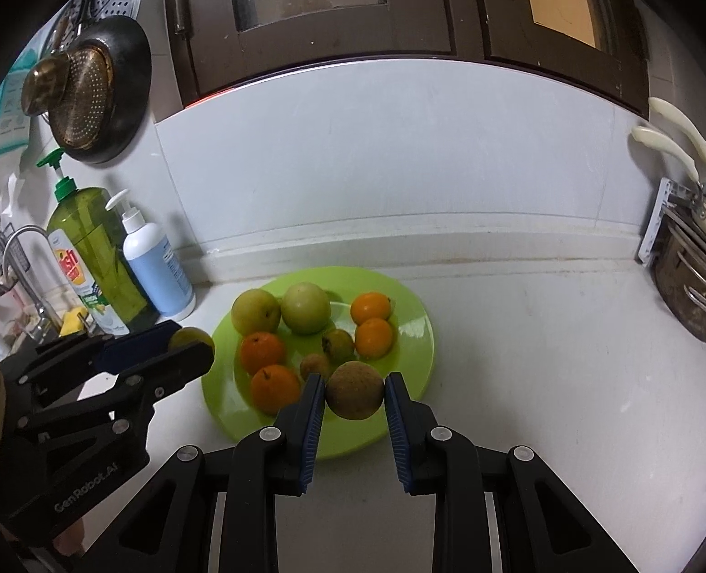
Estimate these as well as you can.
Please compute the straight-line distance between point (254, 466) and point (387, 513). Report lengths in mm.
142
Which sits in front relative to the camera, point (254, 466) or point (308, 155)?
point (254, 466)
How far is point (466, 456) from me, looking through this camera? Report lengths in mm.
63
